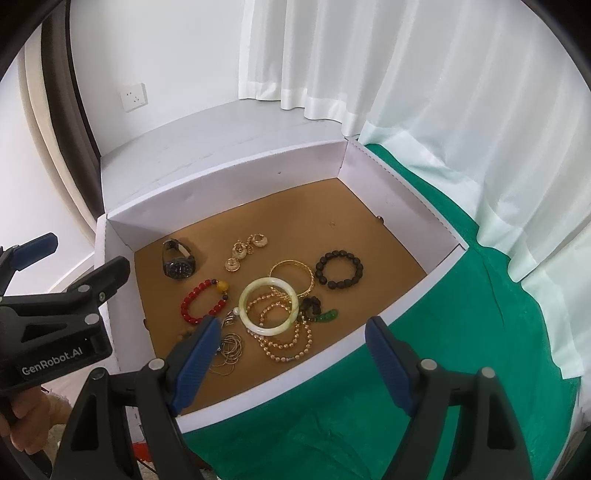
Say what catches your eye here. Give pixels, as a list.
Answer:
- jade bangle (269, 307)
- gold bead necklace (290, 346)

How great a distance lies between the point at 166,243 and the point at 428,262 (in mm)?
442

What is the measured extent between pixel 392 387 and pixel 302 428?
193 mm

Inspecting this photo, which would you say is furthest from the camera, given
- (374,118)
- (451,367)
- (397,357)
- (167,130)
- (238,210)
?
(167,130)

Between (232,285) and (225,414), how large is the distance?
19.7 cm

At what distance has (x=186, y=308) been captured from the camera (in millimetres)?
292

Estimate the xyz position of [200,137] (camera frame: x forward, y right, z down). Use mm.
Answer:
(594, -292, -357)

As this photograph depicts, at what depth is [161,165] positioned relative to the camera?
512mm

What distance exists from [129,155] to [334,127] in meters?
0.698

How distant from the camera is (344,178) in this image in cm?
46.0

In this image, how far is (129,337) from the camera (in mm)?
206

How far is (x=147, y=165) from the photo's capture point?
51.7cm

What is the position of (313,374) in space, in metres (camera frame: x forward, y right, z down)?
(0.172, 0.016, 0.102)

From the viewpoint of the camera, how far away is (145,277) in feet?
1.028

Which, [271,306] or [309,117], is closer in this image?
[271,306]

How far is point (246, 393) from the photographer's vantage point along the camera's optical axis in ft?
0.529

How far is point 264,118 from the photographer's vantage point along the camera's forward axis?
2.229ft

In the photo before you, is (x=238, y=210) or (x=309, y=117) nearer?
(x=238, y=210)
